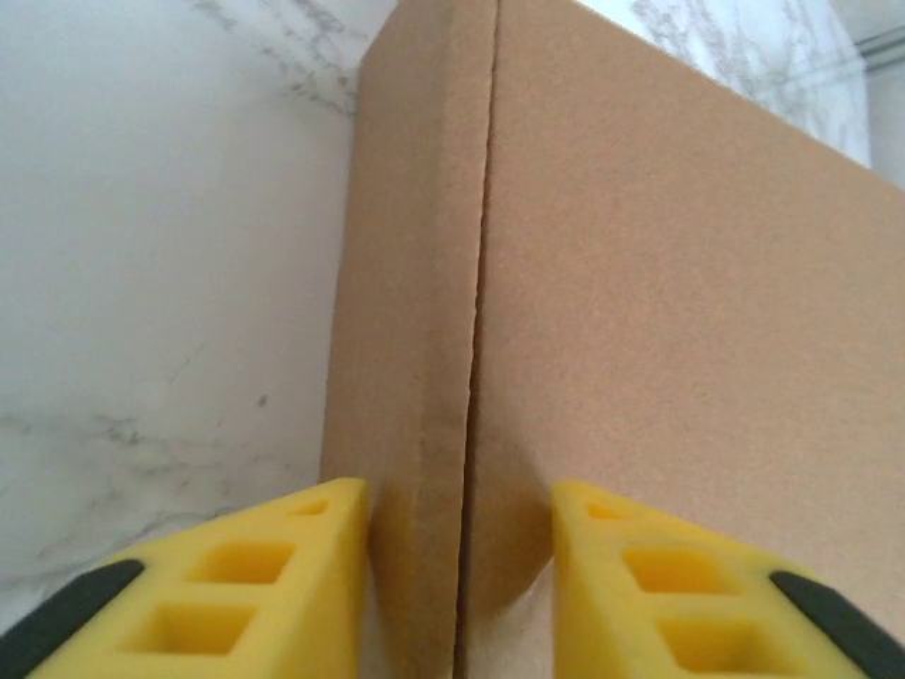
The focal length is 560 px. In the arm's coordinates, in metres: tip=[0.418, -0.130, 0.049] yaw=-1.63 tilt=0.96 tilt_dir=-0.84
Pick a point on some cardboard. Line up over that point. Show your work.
Cardboard: at (686, 283)
Where the gripper would land: (456, 509)
Gap right in the image ≈ 0.047 m
Gap up in the image ≈ 0.044 m
Image right, in the arm's axes = (cos(yaw), sin(yaw)) = (cos(-1.63), sin(-1.63)) = (-0.059, -0.998)
Image up, in the arm's axes = (-sin(yaw), cos(yaw)) = (0.998, -0.059)
Move = gap right · image right + gap up · image up = 0.047 · (-0.059, -0.998) + 0.044 · (0.998, -0.059) = (0.041, -0.050) m
Goal = tip + move = (0.418, -0.130) + (0.041, -0.050) = (0.459, -0.180) m
Length of the move = √(0.041² + (-0.050)²) = 0.065 m
Already lined up (within 0.02 m)? 0.065 ≥ 0.02, so no
